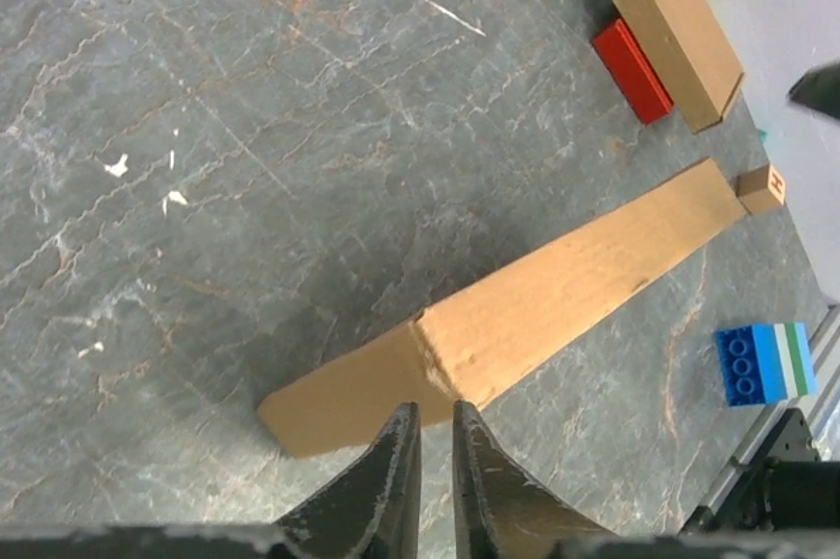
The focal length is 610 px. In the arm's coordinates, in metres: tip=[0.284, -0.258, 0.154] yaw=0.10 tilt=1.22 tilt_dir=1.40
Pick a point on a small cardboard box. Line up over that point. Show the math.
Small cardboard box: at (456, 353)
Going straight down, the gripper lands at: (245, 451)
Error right in the picture ~ 0.013 m
Error up in the picture ~ 0.019 m
Picture right, in the arm's axes = (cos(yaw), sin(yaw)) = (cos(0.10), sin(0.10)) = (0.995, 0.100)
Picture up, in the arm's axes = (-sin(yaw), cos(yaw)) = (-0.100, 0.995)
Move = error right * picture right + error up * picture up = 0.013 * (0.995, 0.100) + 0.019 * (-0.100, 0.995) = (0.011, 0.020) m
Target = tip + move = (0.284, -0.258) + (0.011, 0.020) = (0.295, -0.238) m
Distance to move = sqrt(0.011**2 + 0.020**2) = 0.023 m
Lined up before moving (within 0.02 m)? 0.023 >= 0.02, so no
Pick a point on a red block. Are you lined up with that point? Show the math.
Red block: at (619, 50)
Going straight down, the gripper lands at: (245, 451)
Error right in the picture ~ 0.256 m
Error up in the picture ~ 0.309 m
Picture right, in the arm's axes = (cos(yaw), sin(yaw)) = (cos(0.10), sin(0.10)) = (0.995, 0.100)
Picture up, in the arm's axes = (-sin(yaw), cos(yaw)) = (-0.100, 0.995)
Move = error right * picture right + error up * picture up = 0.256 * (0.995, 0.100) + 0.309 * (-0.100, 0.995) = (0.224, 0.333) m
Target = tip + move = (0.284, -0.258) + (0.224, 0.333) = (0.508, 0.075) m
Distance to move = sqrt(0.224**2 + 0.333**2) = 0.401 m
Lined up (within 0.02 m)? 0.401 >= 0.02, so no
